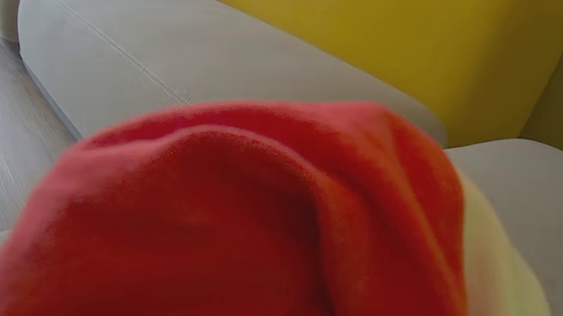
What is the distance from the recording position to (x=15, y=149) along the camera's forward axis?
40.55 inches

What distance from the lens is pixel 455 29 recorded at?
78.8 centimetres

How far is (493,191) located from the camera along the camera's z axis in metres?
0.48

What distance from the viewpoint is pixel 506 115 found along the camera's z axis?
0.87 metres

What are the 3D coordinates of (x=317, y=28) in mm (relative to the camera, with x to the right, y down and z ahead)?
(89, -318, 1045)

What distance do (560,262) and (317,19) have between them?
0.82 m

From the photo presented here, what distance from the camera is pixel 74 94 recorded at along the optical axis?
931 millimetres

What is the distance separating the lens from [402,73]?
2.865 feet

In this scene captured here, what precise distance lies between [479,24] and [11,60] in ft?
4.66

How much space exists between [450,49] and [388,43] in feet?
0.47

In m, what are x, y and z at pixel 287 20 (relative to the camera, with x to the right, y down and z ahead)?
(0.019, -0.358, 1.119)

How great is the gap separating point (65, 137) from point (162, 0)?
416 mm

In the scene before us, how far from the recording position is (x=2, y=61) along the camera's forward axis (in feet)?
4.71

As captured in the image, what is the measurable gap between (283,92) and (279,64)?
0.13 meters

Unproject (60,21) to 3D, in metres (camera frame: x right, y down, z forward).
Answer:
(-0.469, -0.291, 0.958)

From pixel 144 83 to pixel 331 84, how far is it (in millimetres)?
306

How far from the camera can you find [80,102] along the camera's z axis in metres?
0.91

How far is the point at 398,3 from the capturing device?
0.87 meters
